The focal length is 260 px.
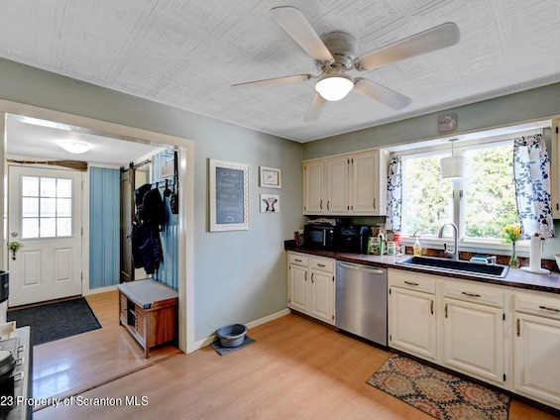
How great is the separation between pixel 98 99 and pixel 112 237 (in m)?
3.49

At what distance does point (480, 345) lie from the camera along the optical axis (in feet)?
6.71

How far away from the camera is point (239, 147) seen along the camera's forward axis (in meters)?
3.21

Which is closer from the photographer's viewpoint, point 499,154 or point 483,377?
point 483,377

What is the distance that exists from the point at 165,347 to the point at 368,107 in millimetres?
3249

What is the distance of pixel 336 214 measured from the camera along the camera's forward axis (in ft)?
11.5

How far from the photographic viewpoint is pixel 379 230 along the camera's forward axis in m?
3.25

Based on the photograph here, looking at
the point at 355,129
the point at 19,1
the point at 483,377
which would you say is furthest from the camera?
the point at 355,129

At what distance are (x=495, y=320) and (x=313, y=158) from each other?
8.85ft

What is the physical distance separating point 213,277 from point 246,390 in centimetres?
118

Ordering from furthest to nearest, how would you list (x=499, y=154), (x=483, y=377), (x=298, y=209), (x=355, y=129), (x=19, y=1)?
(x=298, y=209), (x=355, y=129), (x=499, y=154), (x=483, y=377), (x=19, y=1)

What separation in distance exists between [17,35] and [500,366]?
155 inches

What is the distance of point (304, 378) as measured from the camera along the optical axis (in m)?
2.29

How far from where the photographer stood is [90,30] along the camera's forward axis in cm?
158

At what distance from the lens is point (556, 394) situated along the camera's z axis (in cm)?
172

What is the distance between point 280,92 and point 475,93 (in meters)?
1.72

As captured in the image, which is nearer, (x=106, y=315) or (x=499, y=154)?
(x=499, y=154)

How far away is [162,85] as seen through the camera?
2242mm

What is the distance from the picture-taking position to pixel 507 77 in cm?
196

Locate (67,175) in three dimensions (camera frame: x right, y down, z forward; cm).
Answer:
(-349, -57, 456)

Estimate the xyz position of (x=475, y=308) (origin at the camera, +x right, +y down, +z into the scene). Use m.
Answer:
(1.59, 0.80, 2.06)

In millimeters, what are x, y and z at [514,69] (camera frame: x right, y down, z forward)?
(1723, -1027, 1843)

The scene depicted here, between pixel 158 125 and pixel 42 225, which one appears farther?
pixel 42 225
